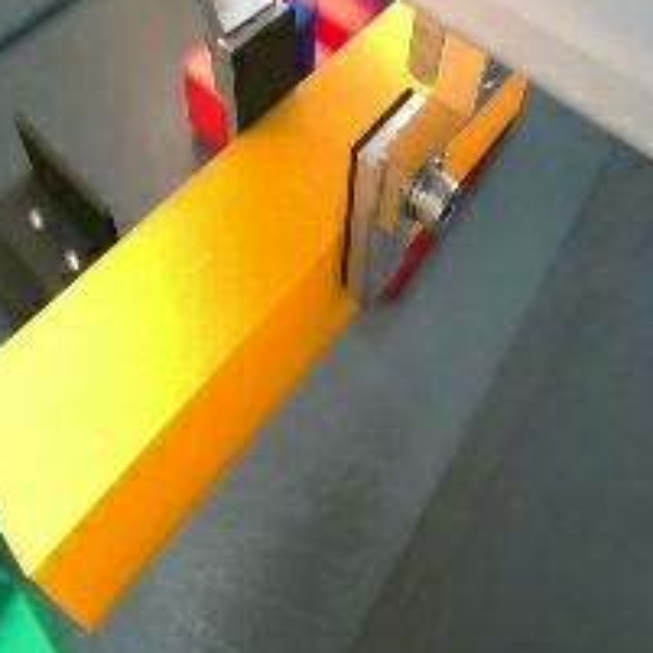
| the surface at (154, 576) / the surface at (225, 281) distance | 23.9 centimeters |
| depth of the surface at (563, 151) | 50.3 centimeters |
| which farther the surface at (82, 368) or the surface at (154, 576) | the surface at (154, 576) |
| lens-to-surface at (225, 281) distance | 12.6 centimeters |
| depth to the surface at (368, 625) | 30.0 centimeters |
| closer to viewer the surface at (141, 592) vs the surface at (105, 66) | the surface at (141, 592) |
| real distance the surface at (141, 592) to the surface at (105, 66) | 39.8 centimeters |
